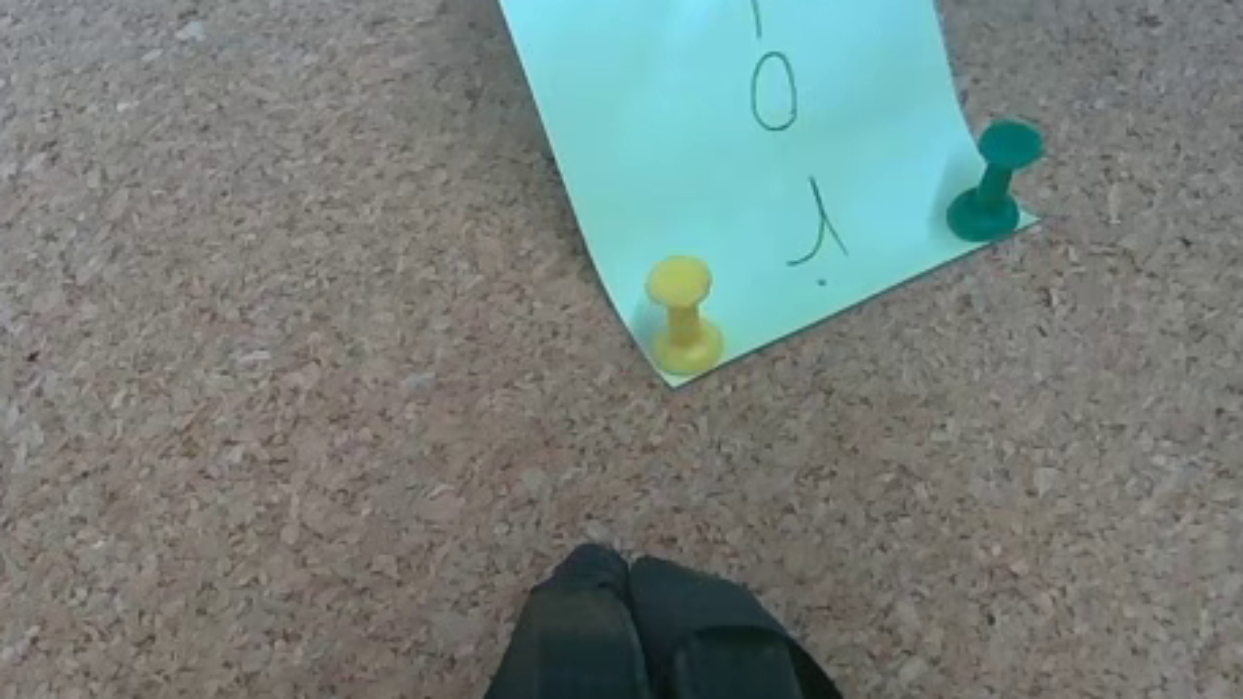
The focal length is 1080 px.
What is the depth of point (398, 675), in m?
0.106
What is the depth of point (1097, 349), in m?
0.121
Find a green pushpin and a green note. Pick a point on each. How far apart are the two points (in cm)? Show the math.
Green pushpin: at (983, 216), depth ≈ 12.8 cm
Green note: at (724, 23), depth ≈ 12.5 cm
Difference across the image ≈ 3.8 cm
Depth difference = 12.8 − 12.5 = 0.3 cm
Straight-line distance = √(difference across the image² + depth difference²) = √(3.8² + 0.3²) = 3.8 cm
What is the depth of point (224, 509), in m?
0.116
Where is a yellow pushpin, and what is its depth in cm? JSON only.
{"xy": [686, 349], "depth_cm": 12.0}
